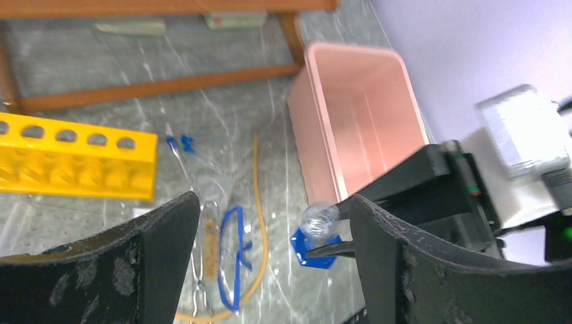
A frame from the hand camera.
Estimate how far the spot at pixel (549,46) lies from the spot at pixel (511,86) in the physical scene.
A. 0.04m B. 0.06m C. 0.09m D. 0.14m
Answer:
C. 0.09m
The spot at pixel (223,132) to the spot at pixel (546,23), how far?
A. 0.32m B. 0.63m
Answer:
B. 0.63m
Is it the case that the spot at pixel (472,281) is closer to the camera than the spot at pixel (511,86)?
A. No B. Yes
Answer:
B. Yes
How much distance separates the camera from the spot at pixel (279,81)?
A. 0.60m B. 0.89m
Answer:
A. 0.60m
